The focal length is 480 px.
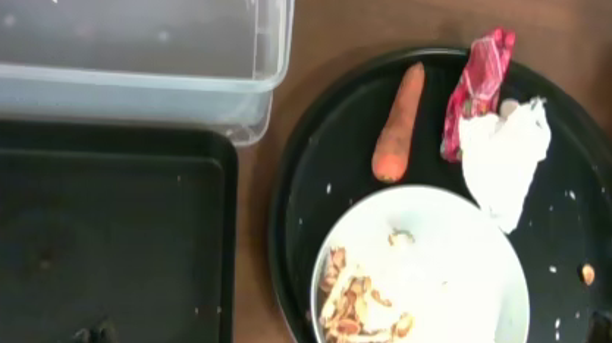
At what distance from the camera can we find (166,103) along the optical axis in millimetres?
345

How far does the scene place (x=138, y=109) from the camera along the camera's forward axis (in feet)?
1.178

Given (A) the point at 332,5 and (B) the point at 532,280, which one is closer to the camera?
(B) the point at 532,280

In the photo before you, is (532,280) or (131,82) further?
(532,280)

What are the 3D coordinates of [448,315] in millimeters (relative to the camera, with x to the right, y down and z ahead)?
(117, 119, 381)

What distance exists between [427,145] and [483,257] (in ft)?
0.372

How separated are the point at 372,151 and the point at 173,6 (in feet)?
0.733

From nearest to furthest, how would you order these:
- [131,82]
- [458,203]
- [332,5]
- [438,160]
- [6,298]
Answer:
[131,82], [6,298], [458,203], [438,160], [332,5]

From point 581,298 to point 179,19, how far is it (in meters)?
0.448

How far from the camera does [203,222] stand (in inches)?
15.35

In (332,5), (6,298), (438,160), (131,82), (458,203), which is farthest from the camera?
(332,5)

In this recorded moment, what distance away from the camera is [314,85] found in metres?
0.446

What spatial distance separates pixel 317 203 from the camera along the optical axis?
16.02 inches

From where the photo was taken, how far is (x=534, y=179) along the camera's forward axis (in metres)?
0.446

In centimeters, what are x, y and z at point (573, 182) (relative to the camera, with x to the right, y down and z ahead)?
(26.7, 1.1, 45.1)

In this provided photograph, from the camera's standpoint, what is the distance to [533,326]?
40.1 centimetres

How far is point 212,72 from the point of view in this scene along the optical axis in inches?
17.01

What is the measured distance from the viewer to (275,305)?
0.378 m

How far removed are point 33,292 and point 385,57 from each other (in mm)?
340

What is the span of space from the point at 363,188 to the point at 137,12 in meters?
0.255

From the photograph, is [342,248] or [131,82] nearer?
[131,82]

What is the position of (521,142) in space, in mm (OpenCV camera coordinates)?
(209, -28, 442)

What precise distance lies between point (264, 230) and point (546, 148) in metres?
0.290
